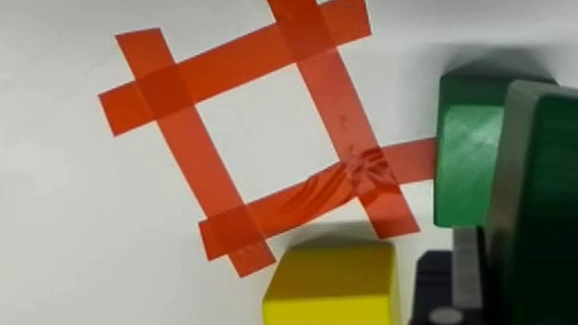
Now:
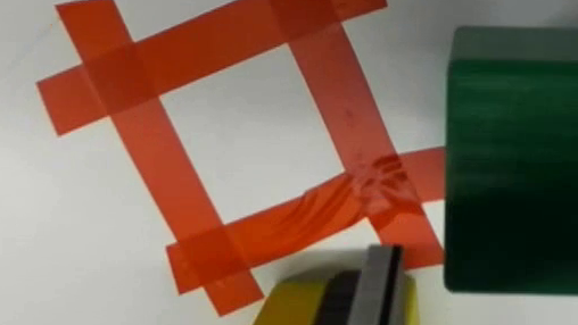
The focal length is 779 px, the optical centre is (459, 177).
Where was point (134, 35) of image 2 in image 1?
[177, 58]
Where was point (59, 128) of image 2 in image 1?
[115, 130]
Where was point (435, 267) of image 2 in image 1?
[411, 235]
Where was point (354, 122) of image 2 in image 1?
[346, 123]
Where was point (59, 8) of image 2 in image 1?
[118, 37]
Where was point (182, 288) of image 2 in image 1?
[211, 255]
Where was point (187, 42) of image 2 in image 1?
[217, 63]
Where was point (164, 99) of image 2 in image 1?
[199, 107]
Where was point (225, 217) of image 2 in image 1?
[246, 198]
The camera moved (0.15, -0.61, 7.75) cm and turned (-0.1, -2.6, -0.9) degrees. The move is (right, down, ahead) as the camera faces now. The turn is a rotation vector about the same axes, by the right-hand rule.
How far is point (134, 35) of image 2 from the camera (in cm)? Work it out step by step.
Same point in image 1: (177, 58)
Lens distortion: small
Without the rotation = (177, 58) rotated by (0.1, 2.6, 0.9) degrees = (218, 54)
Parallax in x = 218 - 134 = 84 px
Pixels from centre = 218 - 459 = -241 px
Depth = (focal length * move right - pixels from centre * move ahead) / parallax = (779 * 0.15 - (-241) * 7.75) / 84 = (116.85 - (-1867.75)) / 84 = 1984.6 / 84 = 23.6 cm
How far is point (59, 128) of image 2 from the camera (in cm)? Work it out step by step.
Same point in image 1: (115, 130)
Lens distortion: small
Without the rotation = (115, 130) rotated by (0.1, 2.6, 0.9) degrees = (157, 124)
Parallax in x = 157 - 59 = 98 px
Pixels from centre = 157 - 459 = -302 px
Depth = (focal length * move right - pixels from centre * move ahead) / parallax = (779 * 0.15 - (-302) * 7.75) / 98 = (116.85 - (-2340.5)) / 98 = 2457.35 / 98 = 25.1 cm
